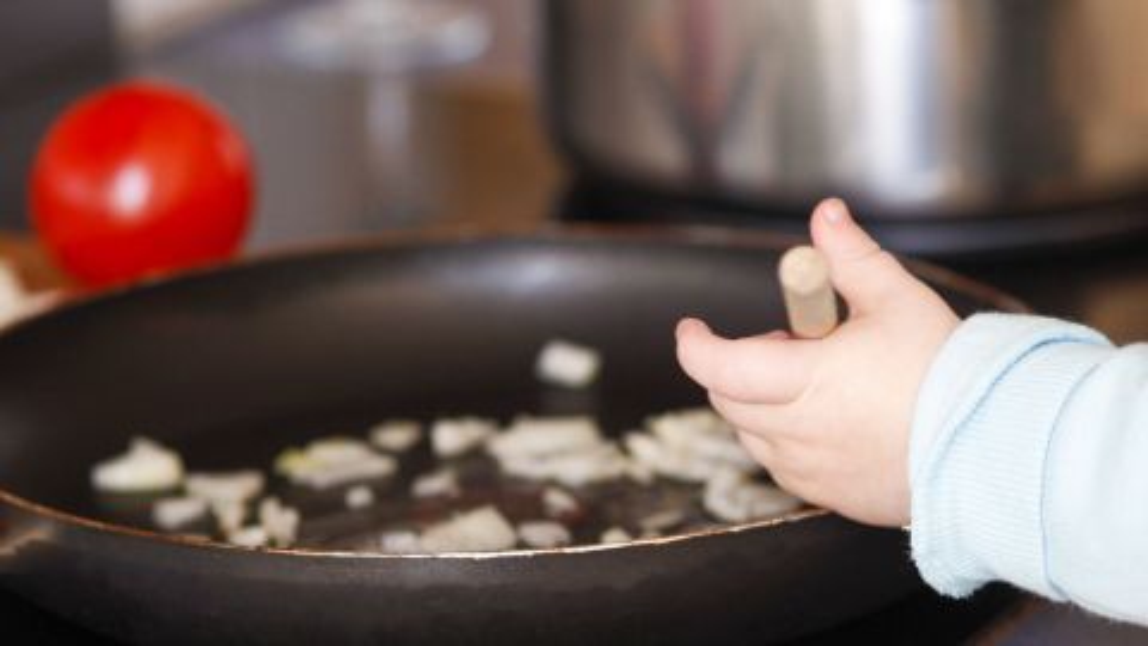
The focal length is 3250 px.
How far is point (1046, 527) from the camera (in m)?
0.722
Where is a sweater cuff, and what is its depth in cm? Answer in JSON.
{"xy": [991, 448], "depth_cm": 72.5}
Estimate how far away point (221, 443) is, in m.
0.917
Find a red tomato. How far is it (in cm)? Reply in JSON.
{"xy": [139, 185], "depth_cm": 104.4}
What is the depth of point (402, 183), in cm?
120.3
